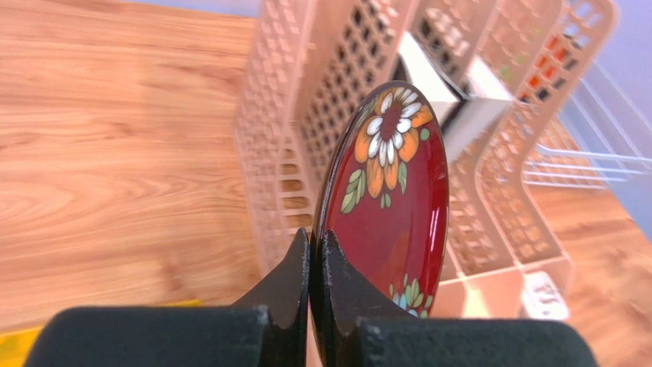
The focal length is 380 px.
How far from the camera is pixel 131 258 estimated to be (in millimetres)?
343

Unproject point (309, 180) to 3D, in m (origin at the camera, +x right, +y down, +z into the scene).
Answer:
(-0.020, -0.004, 0.459)

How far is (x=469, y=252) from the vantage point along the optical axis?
0.448 meters

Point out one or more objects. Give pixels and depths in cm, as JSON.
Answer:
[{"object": "plate", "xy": [391, 195], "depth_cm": 18.5}]

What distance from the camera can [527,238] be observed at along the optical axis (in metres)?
0.467

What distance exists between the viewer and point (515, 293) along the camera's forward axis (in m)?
0.393

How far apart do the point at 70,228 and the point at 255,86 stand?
218 mm

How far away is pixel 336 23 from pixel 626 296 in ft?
1.894

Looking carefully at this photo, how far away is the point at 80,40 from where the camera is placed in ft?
1.520

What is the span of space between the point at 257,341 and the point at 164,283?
1.143 ft

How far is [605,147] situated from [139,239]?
84.6cm

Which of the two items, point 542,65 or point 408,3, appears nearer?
point 408,3

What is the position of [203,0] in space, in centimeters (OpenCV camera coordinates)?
(-18.8, -28.1, 57.4)

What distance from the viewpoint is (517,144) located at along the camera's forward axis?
0.474 m

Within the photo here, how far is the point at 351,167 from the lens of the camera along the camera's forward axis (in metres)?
0.157

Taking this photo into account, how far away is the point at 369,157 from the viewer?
167mm
